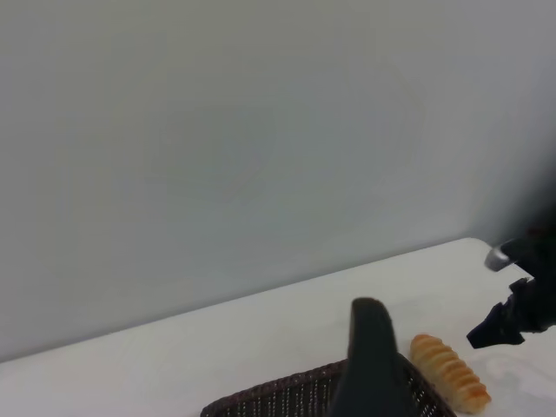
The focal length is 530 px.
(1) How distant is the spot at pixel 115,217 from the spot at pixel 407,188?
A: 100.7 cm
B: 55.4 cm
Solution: B
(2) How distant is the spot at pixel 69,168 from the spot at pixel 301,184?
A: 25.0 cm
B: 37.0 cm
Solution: B
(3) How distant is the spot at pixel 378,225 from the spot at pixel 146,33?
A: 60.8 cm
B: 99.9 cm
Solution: A
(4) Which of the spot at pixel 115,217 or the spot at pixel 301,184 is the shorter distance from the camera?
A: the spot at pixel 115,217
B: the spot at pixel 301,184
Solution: A
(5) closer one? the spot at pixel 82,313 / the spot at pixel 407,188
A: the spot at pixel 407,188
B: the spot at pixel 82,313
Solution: B
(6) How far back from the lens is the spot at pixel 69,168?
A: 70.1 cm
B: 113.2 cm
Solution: A
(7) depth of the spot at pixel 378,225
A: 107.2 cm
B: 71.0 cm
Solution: A
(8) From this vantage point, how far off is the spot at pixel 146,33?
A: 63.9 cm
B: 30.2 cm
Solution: A
